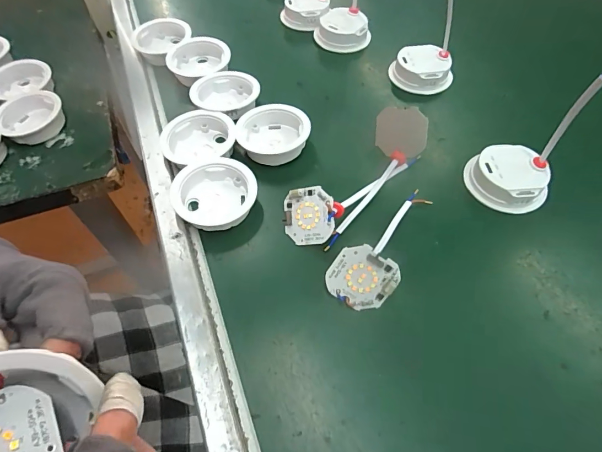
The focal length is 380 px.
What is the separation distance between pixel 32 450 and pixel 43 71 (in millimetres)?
485

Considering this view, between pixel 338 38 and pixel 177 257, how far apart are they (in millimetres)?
343

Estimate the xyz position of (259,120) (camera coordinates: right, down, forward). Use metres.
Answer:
(-0.043, -0.109, 0.397)

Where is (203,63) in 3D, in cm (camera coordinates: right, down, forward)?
(-12.1, -20.2, 47.3)

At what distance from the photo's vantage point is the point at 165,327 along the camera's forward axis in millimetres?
446

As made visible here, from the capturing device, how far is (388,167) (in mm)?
363

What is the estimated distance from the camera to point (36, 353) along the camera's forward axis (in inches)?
5.98

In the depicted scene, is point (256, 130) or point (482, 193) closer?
point (482, 193)

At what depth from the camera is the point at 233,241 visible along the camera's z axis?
333 mm

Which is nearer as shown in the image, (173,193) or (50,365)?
(50,365)

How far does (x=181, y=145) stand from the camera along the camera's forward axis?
38.6 centimetres

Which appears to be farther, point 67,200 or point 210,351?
point 67,200

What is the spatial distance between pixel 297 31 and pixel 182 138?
246mm

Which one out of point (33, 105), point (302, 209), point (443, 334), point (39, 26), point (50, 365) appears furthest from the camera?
point (443, 334)

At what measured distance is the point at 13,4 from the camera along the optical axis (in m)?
0.628

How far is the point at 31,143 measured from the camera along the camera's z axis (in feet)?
1.400

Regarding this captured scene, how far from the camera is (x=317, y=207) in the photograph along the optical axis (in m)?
0.314

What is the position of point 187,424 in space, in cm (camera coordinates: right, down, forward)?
(-12.1, 21.3, 40.8)

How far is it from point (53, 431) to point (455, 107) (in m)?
1.925

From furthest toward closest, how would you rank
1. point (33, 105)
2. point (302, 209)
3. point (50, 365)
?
point (33, 105) > point (302, 209) > point (50, 365)

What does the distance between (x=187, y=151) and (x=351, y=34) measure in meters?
0.256

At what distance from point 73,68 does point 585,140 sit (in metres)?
1.967

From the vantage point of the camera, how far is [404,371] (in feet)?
3.448
